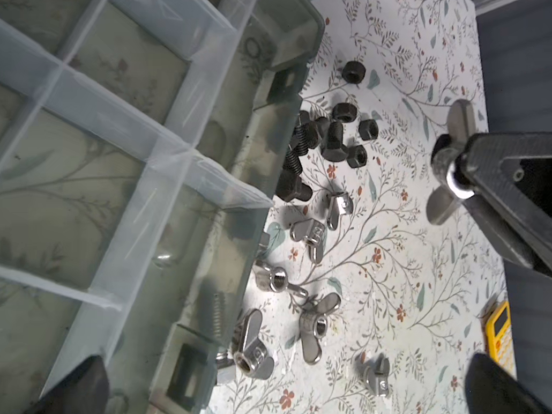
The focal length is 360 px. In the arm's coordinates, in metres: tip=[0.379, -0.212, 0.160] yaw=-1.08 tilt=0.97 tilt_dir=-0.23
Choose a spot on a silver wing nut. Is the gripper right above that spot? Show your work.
Silver wing nut: at (461, 119)
Going straight down, the gripper lands at: (97, 314)
Error right in the picture ≈ 0.100 m
Error up in the picture ≈ 0.085 m
Picture right, in the arm's axes = (cos(yaw), sin(yaw)) = (cos(-1.08), sin(-1.08)) = (0.471, -0.882)
Picture up, in the arm's axes = (-sin(yaw), cos(yaw)) = (0.882, 0.471)
Move = error right · picture right + error up · picture up = 0.100 · (0.471, -0.882) + 0.085 · (0.882, 0.471) = (0.122, -0.048) m
Goal = tip + move = (0.379, -0.212) + (0.122, -0.048) = (0.501, -0.260) m
Distance to move = √(0.122² + (-0.048)²) = 0.131 m
Lined up (within 0.02 m)? 0.131 ≥ 0.02, so no
